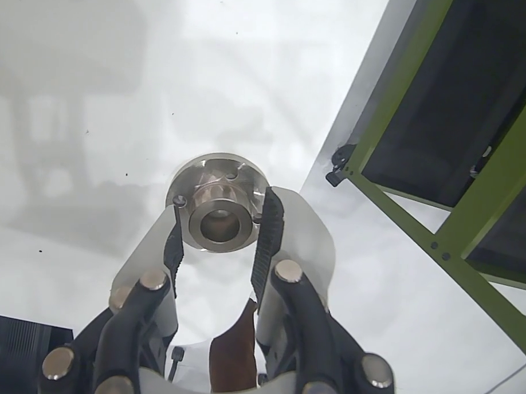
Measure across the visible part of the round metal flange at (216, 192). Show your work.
Actual size ≈ 4.8 cm
Edges: (205, 250), (224, 153)
Size in pixels = √((224 − 205)² + (250 − 153)²) = 99 px
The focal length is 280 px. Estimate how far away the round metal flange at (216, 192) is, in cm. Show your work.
Depth = focal length × actual size / size in pixels = 280 × 4.8 / 99 = 13.6 cm
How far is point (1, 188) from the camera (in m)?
0.142
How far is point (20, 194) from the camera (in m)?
0.144
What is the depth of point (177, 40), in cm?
11.0
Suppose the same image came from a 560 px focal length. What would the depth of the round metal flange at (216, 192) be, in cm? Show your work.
Depth = focal length × actual size / size in pixels = 560 × 4.8 / 99 = 27.2 cm
